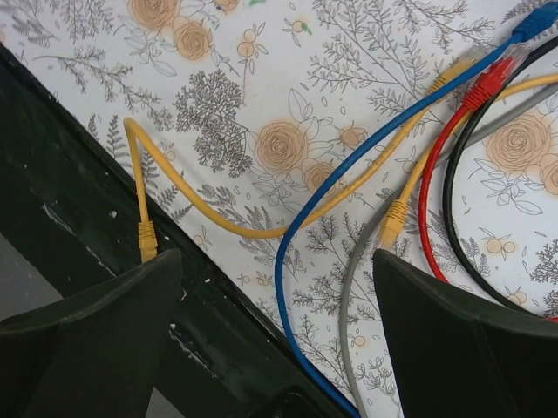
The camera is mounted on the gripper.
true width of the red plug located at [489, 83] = 0.013 m
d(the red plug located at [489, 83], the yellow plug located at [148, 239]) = 0.274 m
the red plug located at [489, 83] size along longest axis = 0.053 m
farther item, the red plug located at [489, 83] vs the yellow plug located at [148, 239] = the yellow plug
